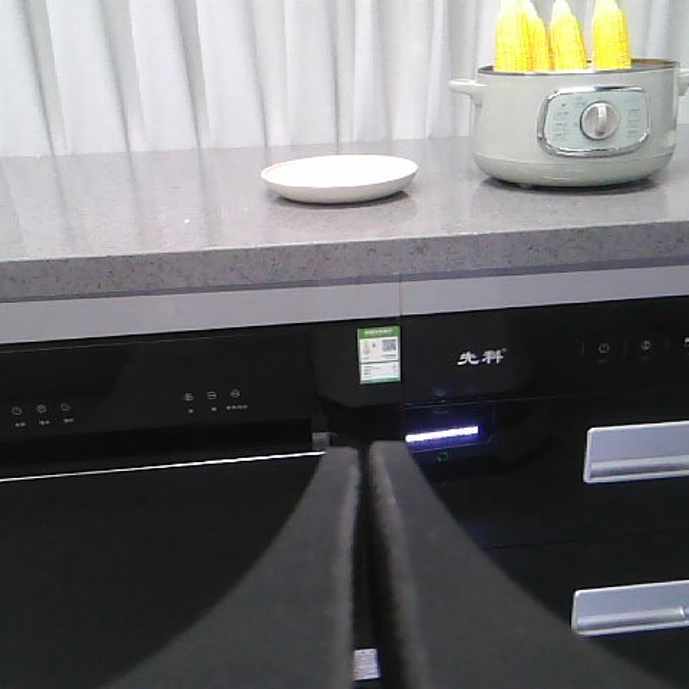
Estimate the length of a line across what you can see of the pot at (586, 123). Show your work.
Physical span ≈ 22.8 cm
Opposite edges: (473, 129), (675, 119)
Apparent span = √((675 - 473)² + (129 - 119)²) = 202 px
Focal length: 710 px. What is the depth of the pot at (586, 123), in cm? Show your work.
Distance = focal length · physical span / apparent span = 710 · 22.8 / 202 = 80.1 cm
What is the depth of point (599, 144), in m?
0.779
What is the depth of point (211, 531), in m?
0.809
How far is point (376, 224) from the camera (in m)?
0.746
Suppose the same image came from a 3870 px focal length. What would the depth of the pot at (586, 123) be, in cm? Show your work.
Distance = focal length · physical span / apparent span = 3870 · 22.8 / 202 = 436.8 cm
